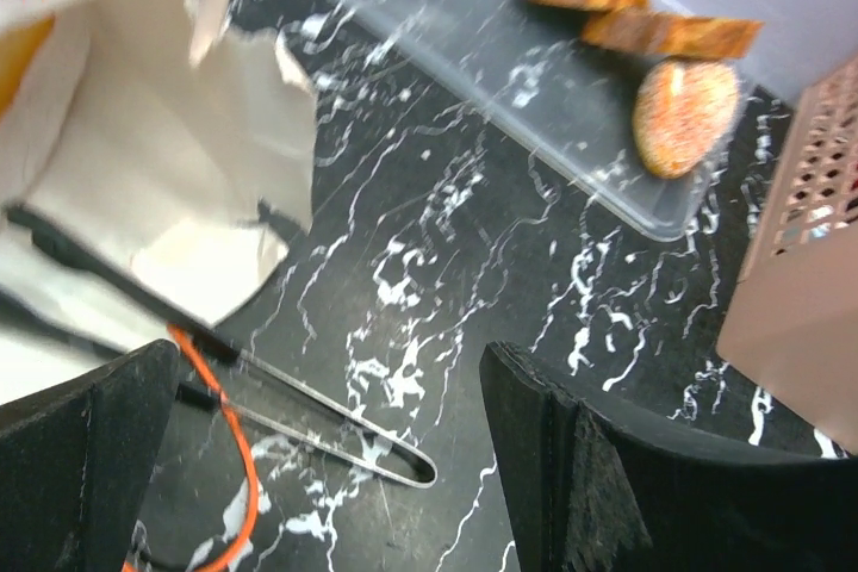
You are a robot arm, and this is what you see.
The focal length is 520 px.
**Which way, left or right, should the paper bag at (172, 199) be dragged across the image to reach the bread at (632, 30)?**
right

**Advancing 30 cm: do the gripper fingertips pass the paper bag at (172, 199)?**
yes

**As seen in the frame, should the bread be carried up or down to reach the paper bag at (172, 199)?**
down

